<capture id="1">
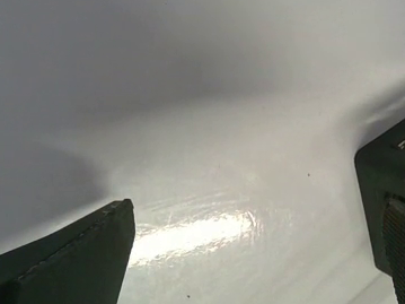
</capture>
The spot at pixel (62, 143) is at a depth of 15.3 centimeters.
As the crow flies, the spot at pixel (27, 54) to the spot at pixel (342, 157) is 14.9 centimeters.
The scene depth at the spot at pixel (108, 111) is 15.7 centimeters.
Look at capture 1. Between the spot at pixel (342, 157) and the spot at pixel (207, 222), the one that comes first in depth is the spot at pixel (207, 222).
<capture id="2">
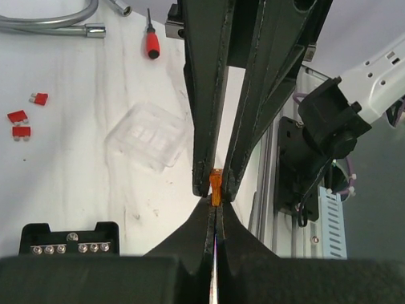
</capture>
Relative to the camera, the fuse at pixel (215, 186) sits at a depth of 12.8 centimeters.
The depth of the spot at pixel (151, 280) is 3.8 centimeters.
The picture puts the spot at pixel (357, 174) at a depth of 55.3 centimeters.
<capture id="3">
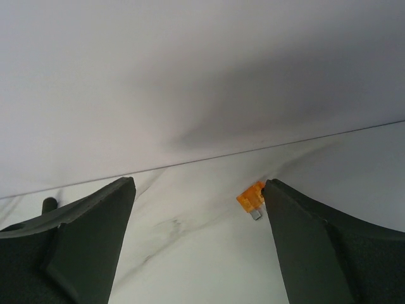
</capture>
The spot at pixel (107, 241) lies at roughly 10.8 centimeters from the camera.
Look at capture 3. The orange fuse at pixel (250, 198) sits 15.8 centimeters from the camera.
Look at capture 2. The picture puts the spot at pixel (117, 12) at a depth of 60.2 centimeters.
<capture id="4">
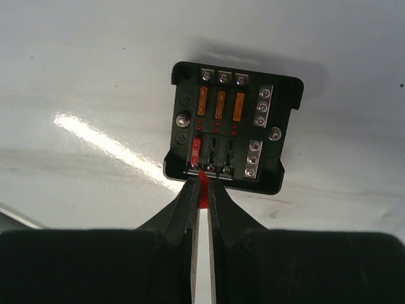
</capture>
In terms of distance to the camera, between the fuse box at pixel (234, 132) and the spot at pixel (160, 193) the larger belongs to the spot at pixel (160, 193).
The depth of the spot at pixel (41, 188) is 25.2 centimeters.
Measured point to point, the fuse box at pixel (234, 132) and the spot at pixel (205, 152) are 2.5 centimeters apart.
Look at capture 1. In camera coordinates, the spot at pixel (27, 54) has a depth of 14.1 centimeters.
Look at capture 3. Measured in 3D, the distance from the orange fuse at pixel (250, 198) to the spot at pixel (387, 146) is 7.8 centimeters.
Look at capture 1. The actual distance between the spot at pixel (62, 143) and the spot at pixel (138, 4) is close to 5.3 centimeters.
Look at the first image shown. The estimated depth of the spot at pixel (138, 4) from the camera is 15.2 centimeters.
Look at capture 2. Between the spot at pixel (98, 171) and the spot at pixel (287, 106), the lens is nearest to the spot at pixel (98, 171).
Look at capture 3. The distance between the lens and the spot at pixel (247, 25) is 9.0 centimeters.
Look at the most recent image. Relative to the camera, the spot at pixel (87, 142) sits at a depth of 23.1 centimeters.
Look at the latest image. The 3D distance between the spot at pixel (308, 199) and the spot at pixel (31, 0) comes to 26.9 centimeters.
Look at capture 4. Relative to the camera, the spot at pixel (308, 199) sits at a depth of 22.9 centimeters.
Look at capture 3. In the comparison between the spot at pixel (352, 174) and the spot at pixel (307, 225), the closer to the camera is the spot at pixel (307, 225).
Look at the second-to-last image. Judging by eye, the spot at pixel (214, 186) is 18.3 centimeters from the camera.
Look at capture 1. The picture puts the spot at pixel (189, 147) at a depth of 17.5 centimeters.
